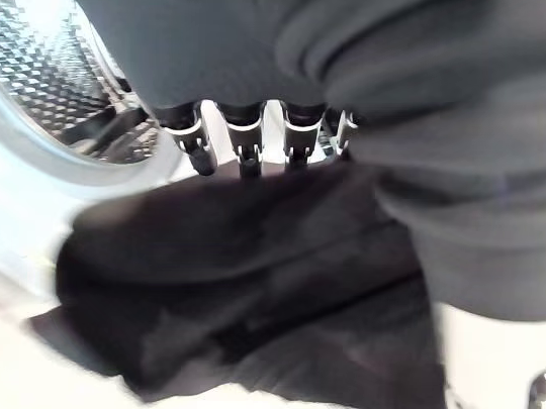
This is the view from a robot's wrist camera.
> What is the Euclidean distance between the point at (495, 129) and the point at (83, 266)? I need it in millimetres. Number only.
159
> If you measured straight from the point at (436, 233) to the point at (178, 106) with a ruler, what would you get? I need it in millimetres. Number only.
80
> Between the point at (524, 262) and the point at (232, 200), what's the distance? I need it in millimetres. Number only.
106
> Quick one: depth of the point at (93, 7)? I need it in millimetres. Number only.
72
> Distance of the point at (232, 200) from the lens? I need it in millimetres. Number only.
140
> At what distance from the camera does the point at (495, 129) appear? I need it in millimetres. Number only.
51
